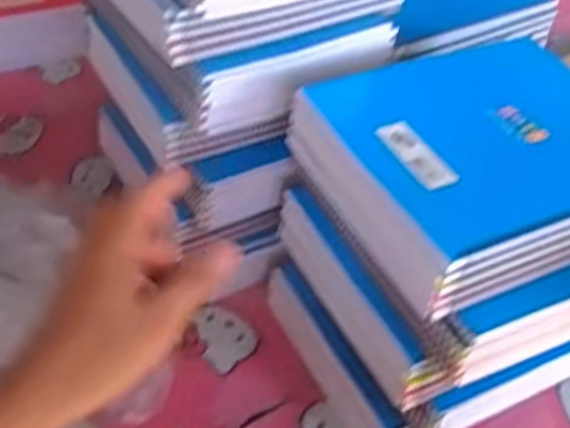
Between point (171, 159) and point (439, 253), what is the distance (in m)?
0.284

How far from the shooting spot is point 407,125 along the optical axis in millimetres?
586

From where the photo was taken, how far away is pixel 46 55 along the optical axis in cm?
106.7

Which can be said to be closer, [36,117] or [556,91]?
[556,91]

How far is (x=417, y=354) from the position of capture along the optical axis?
57.2cm

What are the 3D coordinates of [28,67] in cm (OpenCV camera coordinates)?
(-37.3, -21.2, 106.1)

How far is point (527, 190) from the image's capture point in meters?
0.546

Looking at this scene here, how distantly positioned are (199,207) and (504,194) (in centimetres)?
28.6

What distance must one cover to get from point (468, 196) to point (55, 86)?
699 mm

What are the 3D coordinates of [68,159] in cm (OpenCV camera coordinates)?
(-27.9, -7.1, 95.1)

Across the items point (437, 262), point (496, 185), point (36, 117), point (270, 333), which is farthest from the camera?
point (36, 117)

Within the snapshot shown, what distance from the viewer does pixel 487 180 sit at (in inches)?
21.70

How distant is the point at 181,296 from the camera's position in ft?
1.284

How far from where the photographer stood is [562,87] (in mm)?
651

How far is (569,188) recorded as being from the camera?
21.60 inches

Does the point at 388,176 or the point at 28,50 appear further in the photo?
the point at 28,50

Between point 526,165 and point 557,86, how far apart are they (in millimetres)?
124

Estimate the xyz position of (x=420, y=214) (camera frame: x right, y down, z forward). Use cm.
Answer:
(9.2, 0.0, 51.1)

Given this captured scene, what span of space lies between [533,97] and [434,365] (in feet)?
0.791

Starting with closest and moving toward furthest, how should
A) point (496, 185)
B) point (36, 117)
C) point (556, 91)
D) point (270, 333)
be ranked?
point (496, 185), point (556, 91), point (270, 333), point (36, 117)

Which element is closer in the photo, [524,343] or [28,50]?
[524,343]

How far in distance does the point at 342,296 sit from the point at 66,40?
646mm

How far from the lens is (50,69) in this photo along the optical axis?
3.476ft
